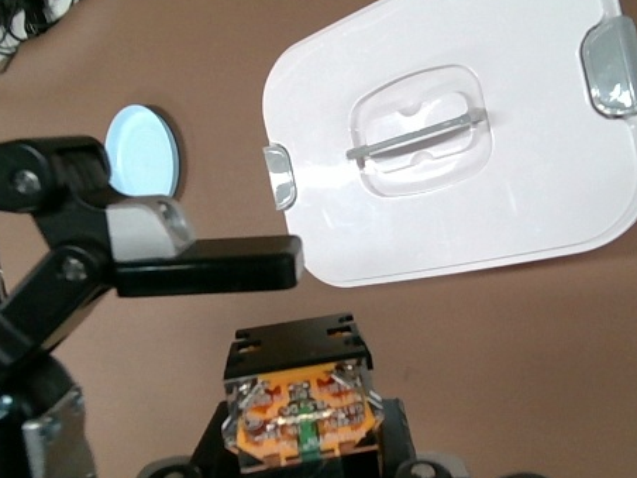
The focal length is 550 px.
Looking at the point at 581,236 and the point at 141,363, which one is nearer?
the point at 581,236

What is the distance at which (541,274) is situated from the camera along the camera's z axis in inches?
21.86

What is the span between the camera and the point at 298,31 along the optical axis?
27.47 inches

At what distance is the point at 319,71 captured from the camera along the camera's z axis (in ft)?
1.652

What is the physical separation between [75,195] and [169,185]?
75.2cm

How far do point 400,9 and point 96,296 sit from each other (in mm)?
385

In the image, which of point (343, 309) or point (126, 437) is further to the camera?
point (126, 437)

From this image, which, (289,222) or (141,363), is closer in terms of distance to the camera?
(289,222)

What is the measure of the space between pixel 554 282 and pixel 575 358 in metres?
0.081

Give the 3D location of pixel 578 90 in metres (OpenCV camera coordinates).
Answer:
(0.183, -0.104, 0.372)

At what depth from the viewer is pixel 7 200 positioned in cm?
14.3

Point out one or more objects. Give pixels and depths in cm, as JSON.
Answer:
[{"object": "orange block", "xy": [300, 422], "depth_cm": 12.2}]

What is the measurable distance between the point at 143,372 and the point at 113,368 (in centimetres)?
9.4

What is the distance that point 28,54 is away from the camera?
109.6 centimetres

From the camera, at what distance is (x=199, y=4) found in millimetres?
795

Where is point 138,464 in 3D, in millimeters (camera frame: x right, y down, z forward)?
(-343, 432, 1065)

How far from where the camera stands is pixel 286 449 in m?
0.121

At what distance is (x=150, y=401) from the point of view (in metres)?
1.013
